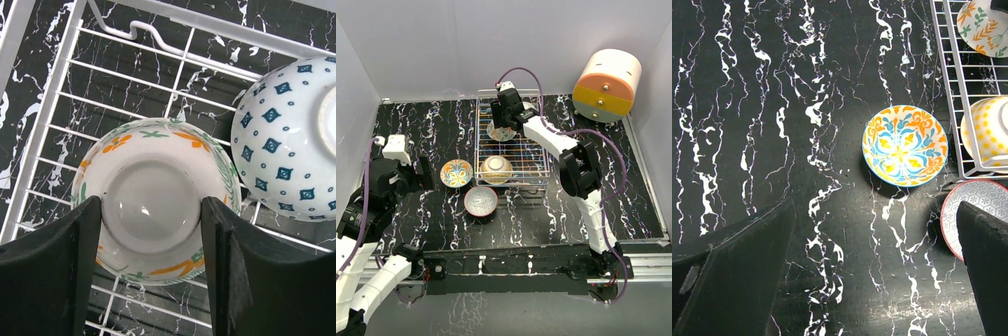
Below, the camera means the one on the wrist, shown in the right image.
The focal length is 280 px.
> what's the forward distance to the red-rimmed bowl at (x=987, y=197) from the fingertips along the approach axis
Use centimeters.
about 14.7 cm
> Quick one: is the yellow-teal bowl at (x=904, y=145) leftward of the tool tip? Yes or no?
no
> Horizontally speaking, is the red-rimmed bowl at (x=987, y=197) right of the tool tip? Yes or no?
yes
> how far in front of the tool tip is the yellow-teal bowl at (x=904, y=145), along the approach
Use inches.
about 8.9 in
